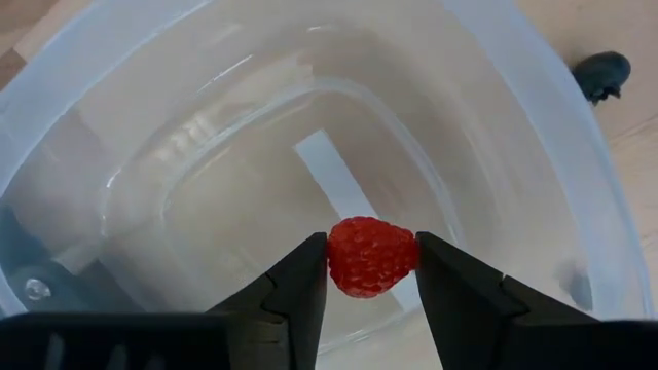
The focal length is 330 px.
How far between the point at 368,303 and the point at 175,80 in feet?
0.393

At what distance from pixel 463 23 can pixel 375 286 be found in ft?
0.301

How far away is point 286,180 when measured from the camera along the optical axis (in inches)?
4.99

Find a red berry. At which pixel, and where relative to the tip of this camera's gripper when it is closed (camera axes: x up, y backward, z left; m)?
[371,255], offset (0.000, 0.013, -0.001)

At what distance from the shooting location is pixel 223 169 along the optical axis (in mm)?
125

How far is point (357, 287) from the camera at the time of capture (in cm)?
9.7

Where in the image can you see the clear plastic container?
[535,113]

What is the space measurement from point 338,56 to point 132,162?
0.086 metres

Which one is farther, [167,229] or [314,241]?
[167,229]

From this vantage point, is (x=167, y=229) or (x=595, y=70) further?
(x=167, y=229)

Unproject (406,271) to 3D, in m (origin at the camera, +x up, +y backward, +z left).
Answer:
(-0.025, -0.099, -0.022)

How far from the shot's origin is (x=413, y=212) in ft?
0.432

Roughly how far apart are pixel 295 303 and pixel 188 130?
0.084 m

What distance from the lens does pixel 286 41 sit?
4.49 inches

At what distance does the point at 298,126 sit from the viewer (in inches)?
4.71

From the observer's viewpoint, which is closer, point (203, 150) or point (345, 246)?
point (345, 246)

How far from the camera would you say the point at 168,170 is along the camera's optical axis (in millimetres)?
126

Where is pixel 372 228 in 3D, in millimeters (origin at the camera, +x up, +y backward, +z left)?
(-12, -100, -12)

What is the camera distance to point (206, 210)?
5.18 inches
